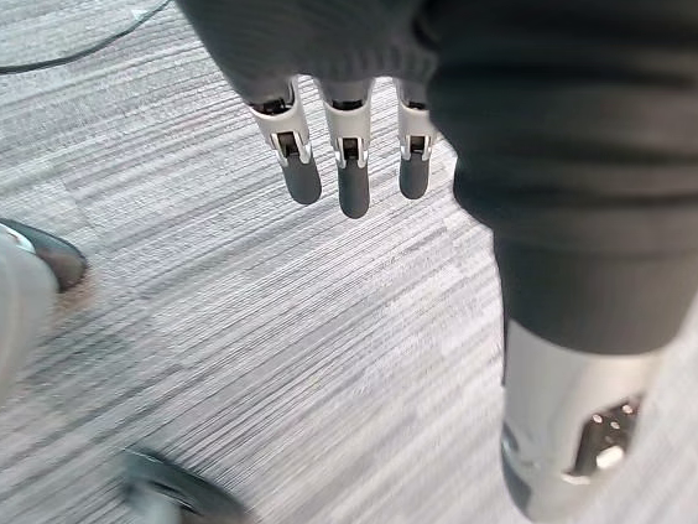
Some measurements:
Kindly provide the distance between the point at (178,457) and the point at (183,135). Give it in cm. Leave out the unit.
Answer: 42.4
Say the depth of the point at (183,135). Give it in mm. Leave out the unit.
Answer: 506
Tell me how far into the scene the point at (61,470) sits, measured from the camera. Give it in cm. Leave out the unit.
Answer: 46.5
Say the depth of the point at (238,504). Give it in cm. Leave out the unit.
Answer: 53.8
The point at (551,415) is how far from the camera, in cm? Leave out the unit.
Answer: 6.8
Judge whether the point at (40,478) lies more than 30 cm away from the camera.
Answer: Yes.
